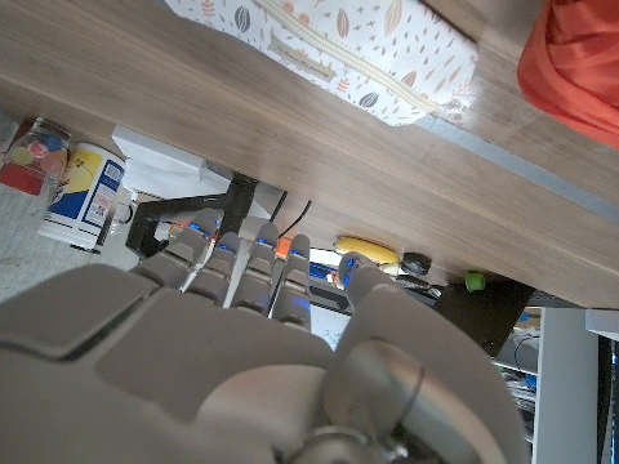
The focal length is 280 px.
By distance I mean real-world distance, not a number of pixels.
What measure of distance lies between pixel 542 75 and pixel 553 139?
13.3 centimetres

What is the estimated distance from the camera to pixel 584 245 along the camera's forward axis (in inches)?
15.98

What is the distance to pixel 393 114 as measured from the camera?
24.1 centimetres

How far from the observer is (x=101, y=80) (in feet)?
1.093

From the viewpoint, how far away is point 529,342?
180.2cm

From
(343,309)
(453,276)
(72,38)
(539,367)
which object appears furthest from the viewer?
(343,309)

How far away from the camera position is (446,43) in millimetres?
181

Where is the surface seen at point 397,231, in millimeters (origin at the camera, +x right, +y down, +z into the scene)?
(165, -1, 542)

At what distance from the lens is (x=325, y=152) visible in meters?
0.354

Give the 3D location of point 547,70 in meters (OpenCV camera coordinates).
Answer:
(0.115, -0.072, 0.143)

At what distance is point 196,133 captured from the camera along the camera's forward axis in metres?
0.390

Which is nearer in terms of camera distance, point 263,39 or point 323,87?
point 263,39

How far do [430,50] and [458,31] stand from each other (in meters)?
0.020

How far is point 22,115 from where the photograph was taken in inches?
23.91

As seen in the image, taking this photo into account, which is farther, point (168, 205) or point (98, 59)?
point (168, 205)

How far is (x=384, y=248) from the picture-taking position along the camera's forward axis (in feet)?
2.540

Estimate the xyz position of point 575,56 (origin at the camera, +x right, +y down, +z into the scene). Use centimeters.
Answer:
(11.7, -7.1, 13.0)

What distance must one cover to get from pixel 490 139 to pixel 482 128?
1.8 cm

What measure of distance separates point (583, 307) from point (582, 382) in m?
1.201

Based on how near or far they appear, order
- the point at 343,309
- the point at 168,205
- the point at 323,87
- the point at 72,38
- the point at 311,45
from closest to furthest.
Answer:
1. the point at 311,45
2. the point at 323,87
3. the point at 72,38
4. the point at 168,205
5. the point at 343,309

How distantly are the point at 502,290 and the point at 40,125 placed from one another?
112.9cm

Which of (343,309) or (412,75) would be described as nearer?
(412,75)

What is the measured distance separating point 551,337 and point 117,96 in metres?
1.968
